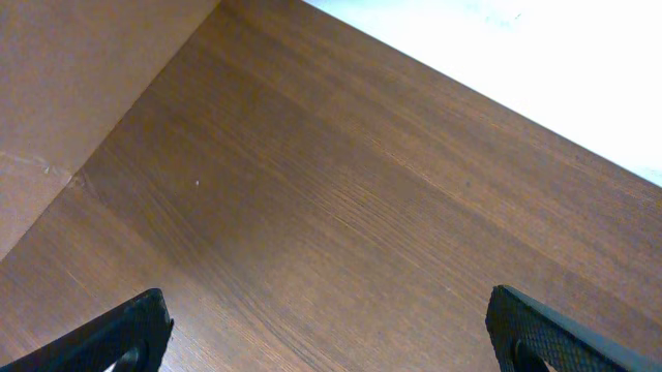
Query: I'd like the distance from the camera to the spot at pixel (232, 84).
A. 0.23m
B. 0.50m
C. 0.11m
Result: B. 0.50m
Query: I'd like the distance from the camera to the spot at pixel (562, 146).
A. 0.43m
B. 0.31m
Result: A. 0.43m
Query: I'd like the distance from the camera to the spot at pixel (267, 290).
A. 0.23m
B. 0.80m
C. 0.43m
Result: C. 0.43m
Query: I'd like the distance from the camera to the spot at pixel (448, 27).
A. 0.76m
B. 0.40m
Result: B. 0.40m
Query: I'd like the distance from the camera to the spot at pixel (452, 79).
A. 0.47m
B. 0.23m
Result: A. 0.47m
Query: I'd like the distance from the camera to the spot at pixel (557, 110).
A. 1.83m
B. 0.40m
C. 0.86m
Result: B. 0.40m
